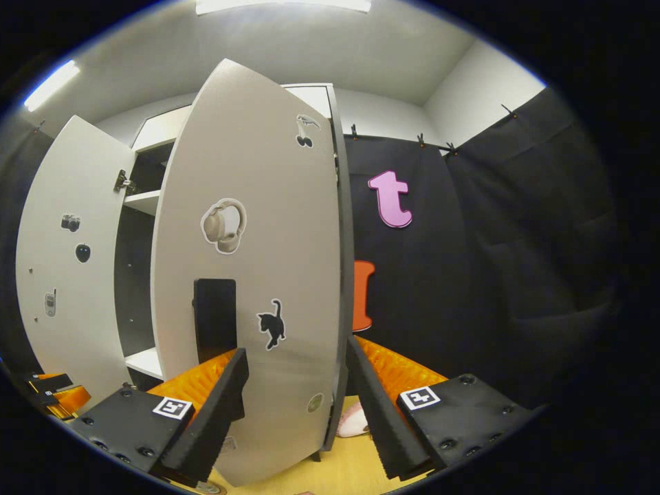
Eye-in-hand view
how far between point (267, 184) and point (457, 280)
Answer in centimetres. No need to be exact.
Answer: 92
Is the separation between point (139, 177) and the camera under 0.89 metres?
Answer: yes
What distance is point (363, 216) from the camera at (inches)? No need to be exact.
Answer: 35
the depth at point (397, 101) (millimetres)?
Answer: 1724
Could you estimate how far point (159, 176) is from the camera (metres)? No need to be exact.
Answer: 0.48
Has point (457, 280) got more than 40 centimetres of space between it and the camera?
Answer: yes
